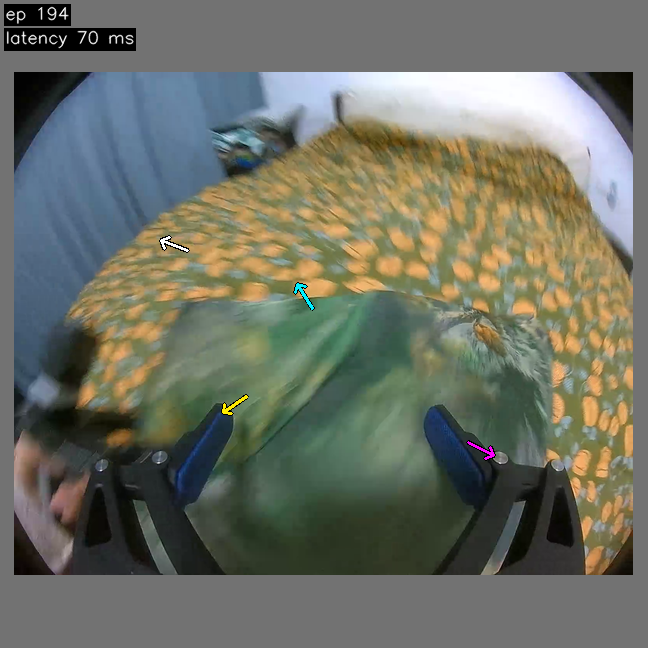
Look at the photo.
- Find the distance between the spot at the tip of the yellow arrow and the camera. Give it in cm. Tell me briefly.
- Maybe 10.4 cm.
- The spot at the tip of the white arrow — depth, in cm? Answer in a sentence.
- The spot at the tip of the white arrow sits about 60.0 cm away.
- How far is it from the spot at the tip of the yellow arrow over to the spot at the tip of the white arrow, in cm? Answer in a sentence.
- It's about 78.7 cm.
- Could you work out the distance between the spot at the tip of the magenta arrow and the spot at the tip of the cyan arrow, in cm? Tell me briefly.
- Just about 31.2 cm.
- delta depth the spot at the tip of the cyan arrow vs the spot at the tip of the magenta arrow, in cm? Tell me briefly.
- Estimated 27.0 cm.
